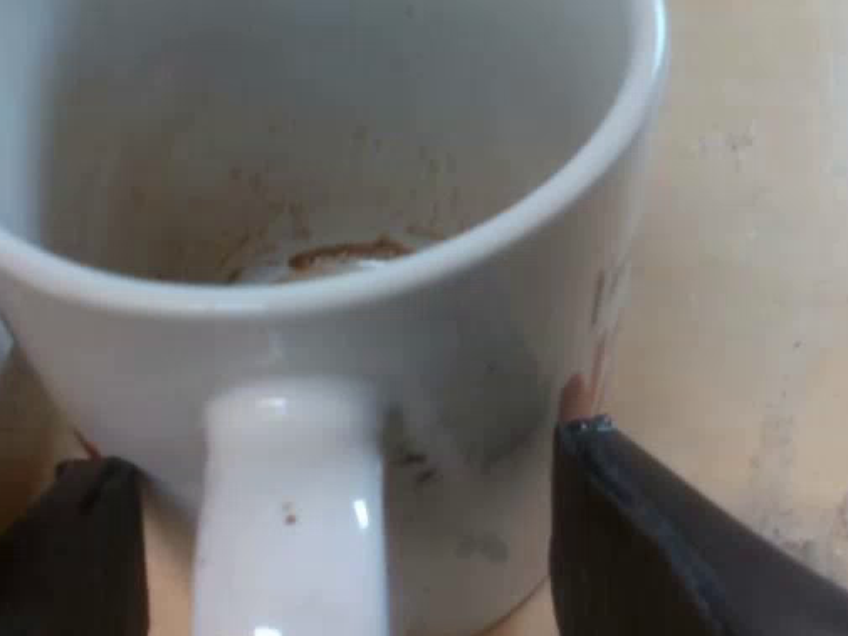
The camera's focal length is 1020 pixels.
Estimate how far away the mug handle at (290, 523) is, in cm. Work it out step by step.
True span ≈ 1.6 cm
Edge pixels: (200, 523), (383, 523)
Span in the image = 383 - 200 = 183 px
Distance from the camera = focal length * true span / span in the image = 1020 * 1.6 / 183 = 8.9 cm
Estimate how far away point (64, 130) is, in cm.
13.9
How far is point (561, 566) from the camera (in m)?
0.12
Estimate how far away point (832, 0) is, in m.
0.25
